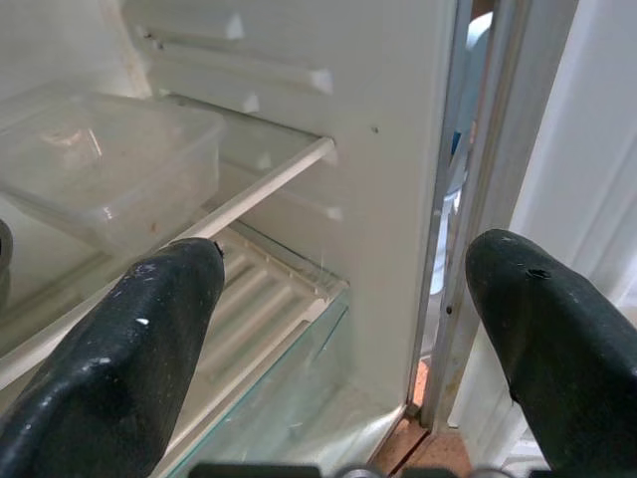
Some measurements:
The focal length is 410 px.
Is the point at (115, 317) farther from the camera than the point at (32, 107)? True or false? False.
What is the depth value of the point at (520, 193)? 25.9 cm.
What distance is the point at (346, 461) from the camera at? 52.4 cm.
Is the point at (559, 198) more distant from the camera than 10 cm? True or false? True.
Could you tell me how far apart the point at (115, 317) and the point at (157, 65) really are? 42.3 cm.
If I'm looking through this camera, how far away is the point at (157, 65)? 41.5 cm.
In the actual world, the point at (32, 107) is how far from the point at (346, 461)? 53.3 cm.
